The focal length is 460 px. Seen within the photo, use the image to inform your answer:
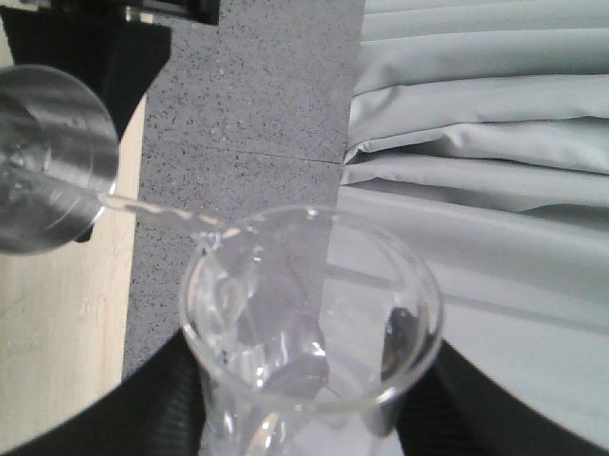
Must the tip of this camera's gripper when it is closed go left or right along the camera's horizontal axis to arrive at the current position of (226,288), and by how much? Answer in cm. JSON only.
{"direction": "left", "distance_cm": 1.9}

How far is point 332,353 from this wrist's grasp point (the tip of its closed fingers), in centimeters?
1.4

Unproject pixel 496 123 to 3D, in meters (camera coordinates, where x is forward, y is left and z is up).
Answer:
(0.477, -0.191, 0.096)

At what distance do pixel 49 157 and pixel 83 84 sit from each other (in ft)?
0.079

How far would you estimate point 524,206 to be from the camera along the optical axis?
0.475 metres

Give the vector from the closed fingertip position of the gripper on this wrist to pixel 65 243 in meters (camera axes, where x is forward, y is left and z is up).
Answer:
(0.004, 0.063, 0.025)

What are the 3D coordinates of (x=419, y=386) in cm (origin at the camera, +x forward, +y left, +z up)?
(9.2, -2.2, -3.3)

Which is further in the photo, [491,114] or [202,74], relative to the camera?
[491,114]

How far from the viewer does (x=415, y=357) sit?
0.309 ft

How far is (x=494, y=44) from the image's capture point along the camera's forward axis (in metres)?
0.476

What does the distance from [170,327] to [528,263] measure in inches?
14.14

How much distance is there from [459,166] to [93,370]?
39.0 cm

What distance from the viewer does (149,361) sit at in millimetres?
89

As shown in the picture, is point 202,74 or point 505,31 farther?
point 505,31

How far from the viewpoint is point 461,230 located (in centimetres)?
50.9

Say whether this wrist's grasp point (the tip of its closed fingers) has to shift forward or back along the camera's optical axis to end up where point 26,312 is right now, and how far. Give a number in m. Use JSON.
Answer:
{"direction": "forward", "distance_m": 0.129}

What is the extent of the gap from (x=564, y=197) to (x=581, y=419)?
0.785 ft

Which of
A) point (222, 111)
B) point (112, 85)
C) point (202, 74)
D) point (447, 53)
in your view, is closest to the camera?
point (112, 85)

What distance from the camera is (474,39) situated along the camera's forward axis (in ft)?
1.597

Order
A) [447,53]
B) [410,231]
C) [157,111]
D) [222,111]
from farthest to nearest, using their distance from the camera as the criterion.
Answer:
[410,231] > [447,53] > [222,111] > [157,111]

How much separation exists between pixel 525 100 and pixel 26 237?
0.460m

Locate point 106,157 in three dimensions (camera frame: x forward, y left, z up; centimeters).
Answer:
(12.7, 5.5, 1.6)

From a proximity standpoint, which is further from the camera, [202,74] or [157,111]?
[202,74]

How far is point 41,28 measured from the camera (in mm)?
130

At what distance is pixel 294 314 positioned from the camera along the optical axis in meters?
0.122

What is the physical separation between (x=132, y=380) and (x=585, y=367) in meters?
0.542

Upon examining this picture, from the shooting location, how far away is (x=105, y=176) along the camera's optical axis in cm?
12.8
